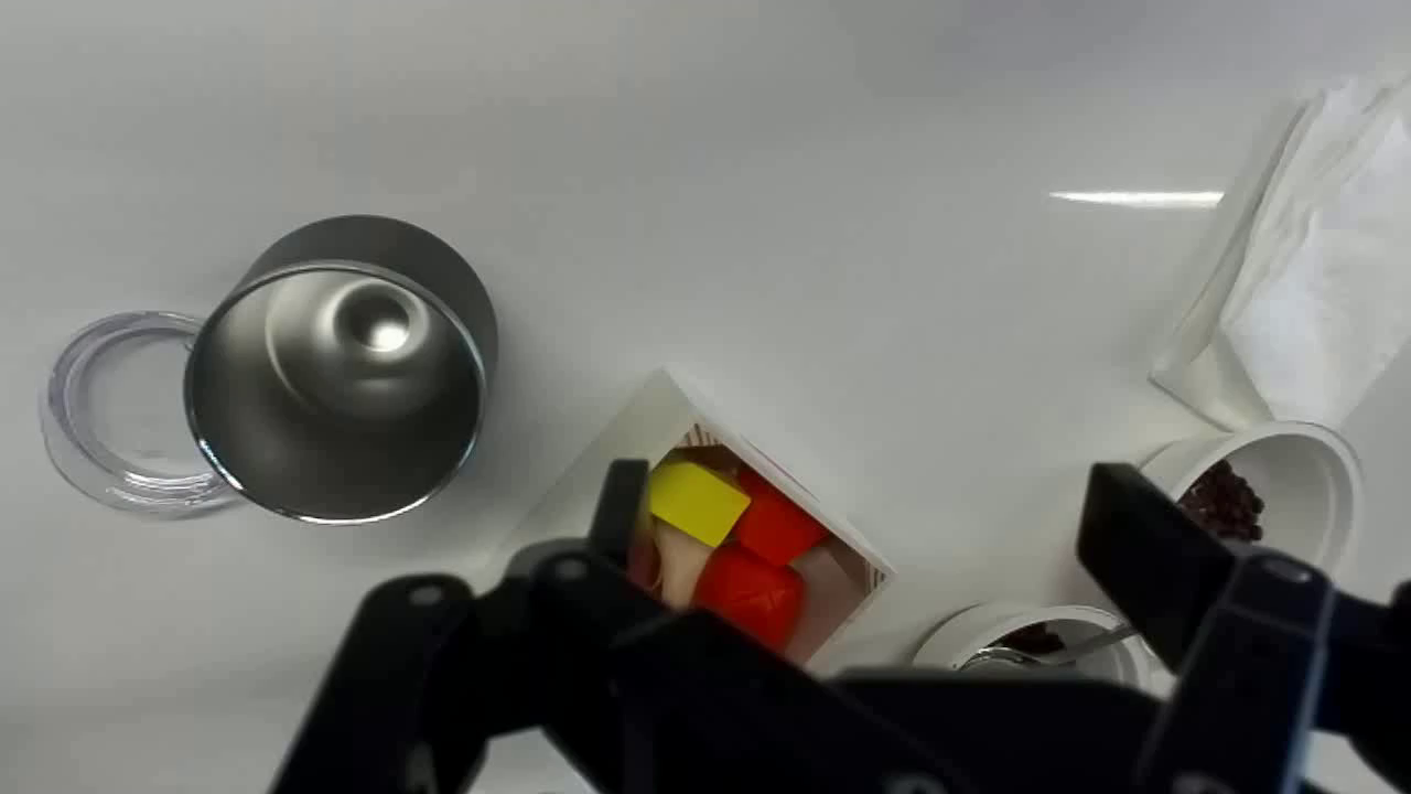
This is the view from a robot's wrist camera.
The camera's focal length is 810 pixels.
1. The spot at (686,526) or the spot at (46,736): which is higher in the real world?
spot at (686,526)
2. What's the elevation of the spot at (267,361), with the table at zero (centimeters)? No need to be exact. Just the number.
2
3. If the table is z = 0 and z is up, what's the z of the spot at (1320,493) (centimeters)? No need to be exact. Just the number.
3
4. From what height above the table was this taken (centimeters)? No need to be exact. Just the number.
34
